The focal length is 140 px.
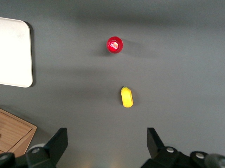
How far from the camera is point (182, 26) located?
1.589ft

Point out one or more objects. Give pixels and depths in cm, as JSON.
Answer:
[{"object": "tray", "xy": [14, 53], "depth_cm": 53.2}]

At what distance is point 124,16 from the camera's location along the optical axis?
48.1 cm

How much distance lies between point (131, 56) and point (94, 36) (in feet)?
0.514

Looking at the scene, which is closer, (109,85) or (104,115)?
(109,85)

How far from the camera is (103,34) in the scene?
50.2cm

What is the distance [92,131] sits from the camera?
0.633 meters

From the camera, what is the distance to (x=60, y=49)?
20.62 inches

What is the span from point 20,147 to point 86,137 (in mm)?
267

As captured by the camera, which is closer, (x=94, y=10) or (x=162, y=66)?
(x=94, y=10)

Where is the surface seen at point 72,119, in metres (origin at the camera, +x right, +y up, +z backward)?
(-0.190, -0.162, -0.617)

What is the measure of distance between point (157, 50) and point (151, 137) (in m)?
0.451

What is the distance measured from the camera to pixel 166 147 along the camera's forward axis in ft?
0.325

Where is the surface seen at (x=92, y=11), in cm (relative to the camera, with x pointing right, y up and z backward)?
(-7.7, 26.0, -48.0)

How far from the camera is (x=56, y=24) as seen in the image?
497 mm

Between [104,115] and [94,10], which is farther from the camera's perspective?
[104,115]

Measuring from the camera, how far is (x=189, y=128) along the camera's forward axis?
609 mm

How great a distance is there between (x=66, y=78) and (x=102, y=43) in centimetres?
20.9
